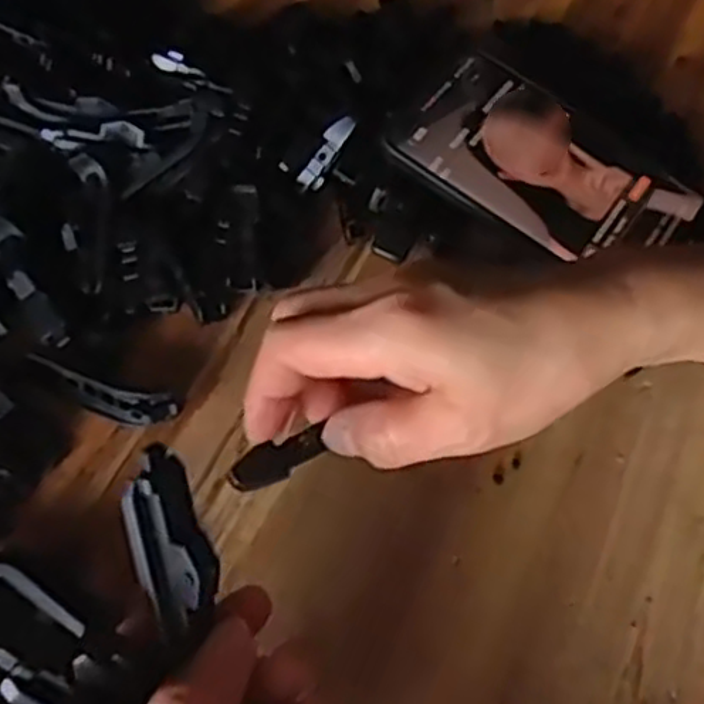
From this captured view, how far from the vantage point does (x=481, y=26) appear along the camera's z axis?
0.487 meters

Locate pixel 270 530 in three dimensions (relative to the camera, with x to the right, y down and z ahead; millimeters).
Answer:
(-27, 66, 349)

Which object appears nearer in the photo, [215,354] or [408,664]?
[408,664]

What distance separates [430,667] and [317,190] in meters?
0.224

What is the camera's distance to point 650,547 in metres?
0.317

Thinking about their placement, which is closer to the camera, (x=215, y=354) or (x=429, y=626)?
(x=429, y=626)

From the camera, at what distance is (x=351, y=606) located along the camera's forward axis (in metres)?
0.327

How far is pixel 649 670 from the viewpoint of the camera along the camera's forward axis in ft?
0.967

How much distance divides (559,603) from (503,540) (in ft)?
0.103

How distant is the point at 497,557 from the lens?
32.8cm

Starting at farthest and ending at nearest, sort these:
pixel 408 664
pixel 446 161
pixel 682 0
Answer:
pixel 682 0
pixel 446 161
pixel 408 664

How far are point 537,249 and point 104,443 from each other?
0.199 metres

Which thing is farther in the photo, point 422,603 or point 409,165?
point 409,165

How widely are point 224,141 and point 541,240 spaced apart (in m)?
0.164

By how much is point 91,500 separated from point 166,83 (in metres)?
0.206

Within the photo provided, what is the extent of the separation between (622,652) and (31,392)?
0.861 ft

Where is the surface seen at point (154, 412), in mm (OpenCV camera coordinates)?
(-76, 22, 375)

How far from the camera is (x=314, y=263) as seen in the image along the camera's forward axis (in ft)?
1.356

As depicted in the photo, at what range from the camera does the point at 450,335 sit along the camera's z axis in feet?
0.865

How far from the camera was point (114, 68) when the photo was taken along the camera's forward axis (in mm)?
454

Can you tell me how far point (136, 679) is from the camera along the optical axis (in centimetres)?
24.8

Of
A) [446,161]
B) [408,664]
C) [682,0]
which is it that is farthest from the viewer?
[682,0]

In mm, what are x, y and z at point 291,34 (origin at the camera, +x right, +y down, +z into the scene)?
(-31, -175, 462)
